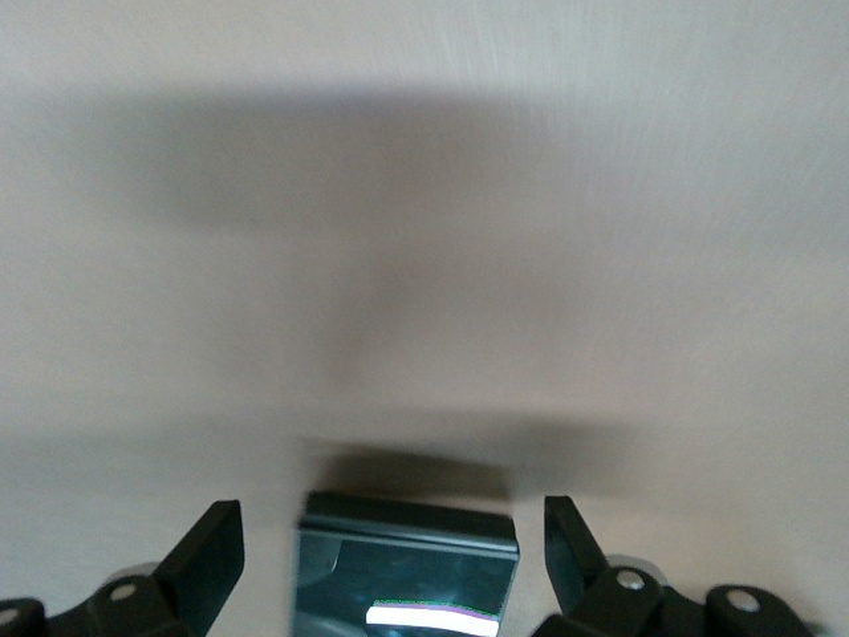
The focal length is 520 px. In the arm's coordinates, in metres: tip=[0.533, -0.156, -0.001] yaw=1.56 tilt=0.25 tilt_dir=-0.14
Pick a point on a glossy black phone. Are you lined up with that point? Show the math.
Glossy black phone: pixel (405, 571)
Where the gripper would land: (394, 507)
Error right in the picture ≈ 0.005 m
Error up in the picture ≈ -0.010 m
Picture right, in the arm's axes = (cos(yaw), sin(yaw)) = (cos(1.56), sin(1.56)) = (0.011, 1.000)
Picture up, in the arm's axes = (-sin(yaw), cos(yaw)) = (-1.000, 0.011)
Move = error right × picture right + error up × picture up = 0.005 × (0.011, 1.000) + (-0.010) × (-1.000, 0.011) = (0.010, 0.005) m
Target = tip + move = (0.533, -0.156) + (0.010, 0.005) = (0.543, -0.151) m
Length of the move = √(0.010² + 0.005²) = 0.011 m
Lined up (within 0.02 m)? 0.011 < 0.02, so yes
